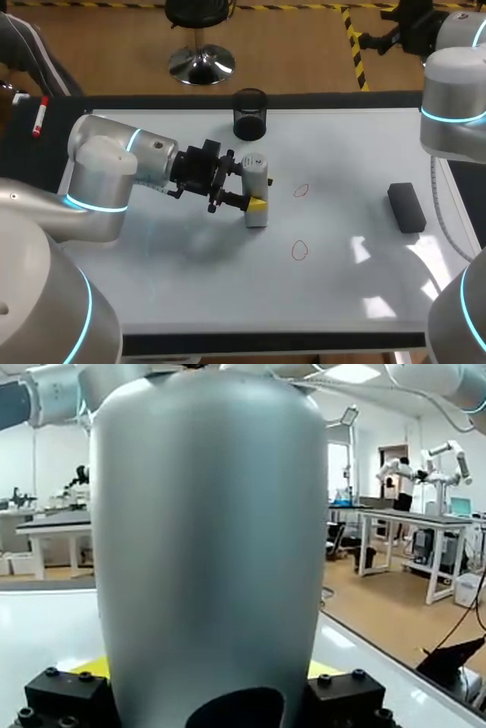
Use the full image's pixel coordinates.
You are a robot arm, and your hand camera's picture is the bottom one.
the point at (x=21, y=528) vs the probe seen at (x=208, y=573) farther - the point at (x=21, y=528)
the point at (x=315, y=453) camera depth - 6.6 cm
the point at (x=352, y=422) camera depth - 408.6 cm
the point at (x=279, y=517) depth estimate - 6.2 cm
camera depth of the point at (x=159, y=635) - 6.1 cm
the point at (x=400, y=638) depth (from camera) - 175.9 cm
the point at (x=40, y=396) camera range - 29.1 cm
